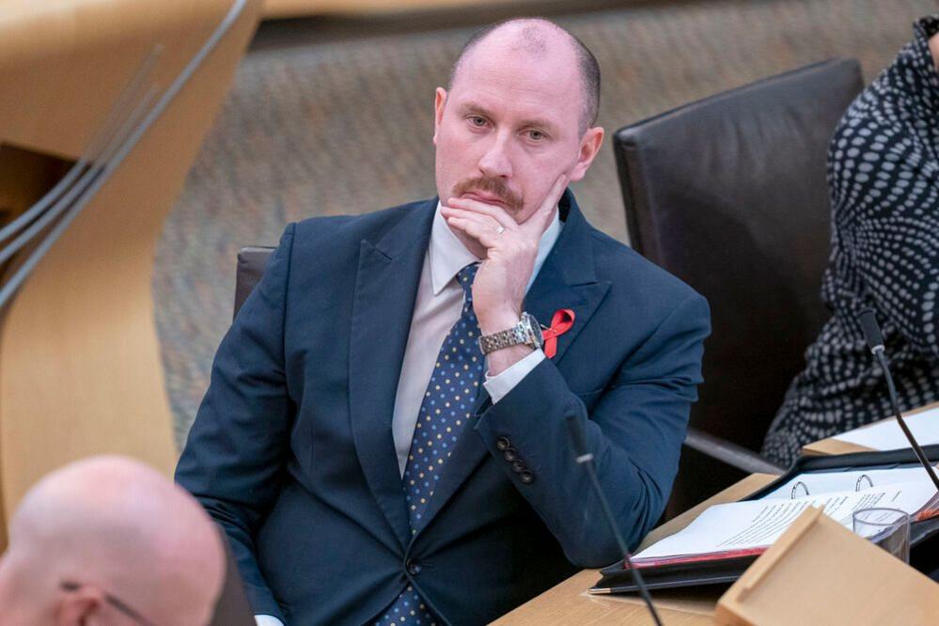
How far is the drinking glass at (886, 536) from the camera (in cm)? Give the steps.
Edge pixels: (852, 514), (910, 547)
Physical size ≈ 6.6 cm
Size in the image = √((910 - 852)² + (547 - 514)²) = 67 px
Focal length ≈ 6440 px
Depth = focal length · physical size / size in the image = 6440 · 6.6 / 67 = 634.4 cm
